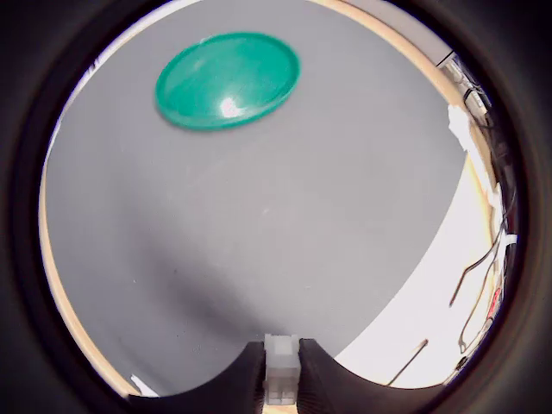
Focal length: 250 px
how far is it the point at [385, 163] to the green lid at pixel [228, 80] Roughly 9.8 cm.
the depth at the green lid at pixel [228, 80]? Looks like 11.1 cm.
What depth does the camera see the point at [312, 196] at? The point at [312, 196] sits about 11.2 cm away.
Depth estimate for the point at [197, 359], please. Its depth is about 9.7 cm.
what's the real distance the point at [312, 196] to the point at [443, 143] Around 12.3 cm, point to point.
Where along the depth axis is the point at [200, 254], counting from the camera? The camera is 10.4 cm from the point at [200, 254].
Is the point at [226, 119] or the point at [443, 143] the nearer one? Pretty sure it's the point at [226, 119].
